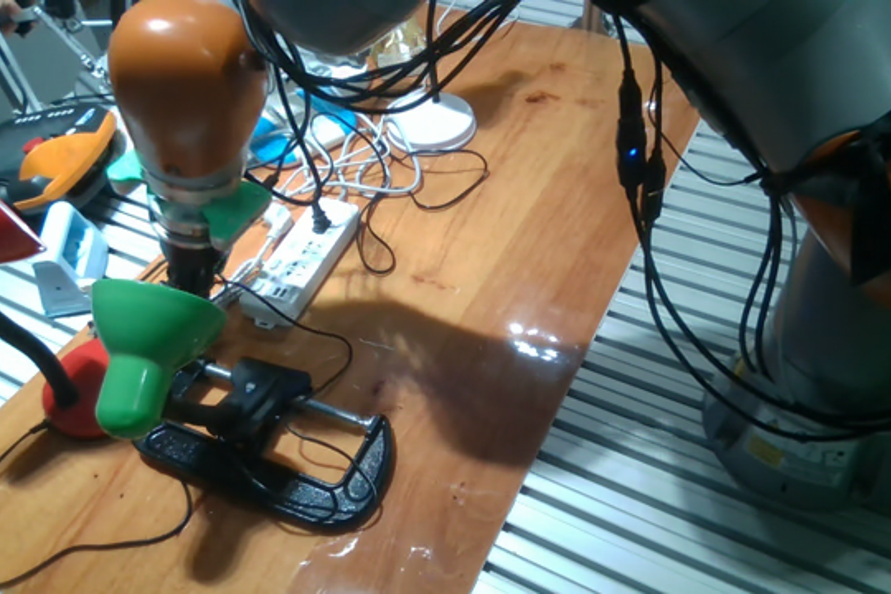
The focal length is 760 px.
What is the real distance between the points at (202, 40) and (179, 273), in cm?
32.7
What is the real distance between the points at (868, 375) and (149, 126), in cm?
64.8
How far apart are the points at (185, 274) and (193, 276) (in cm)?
2.0
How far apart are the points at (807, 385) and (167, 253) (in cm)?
66.6
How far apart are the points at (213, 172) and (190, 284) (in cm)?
23.5
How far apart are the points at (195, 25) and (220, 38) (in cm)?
2.0
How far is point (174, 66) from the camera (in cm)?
59.5
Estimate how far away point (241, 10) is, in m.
0.69
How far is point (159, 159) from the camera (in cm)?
68.2
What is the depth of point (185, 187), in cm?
71.6
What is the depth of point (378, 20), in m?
0.55
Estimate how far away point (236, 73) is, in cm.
62.2
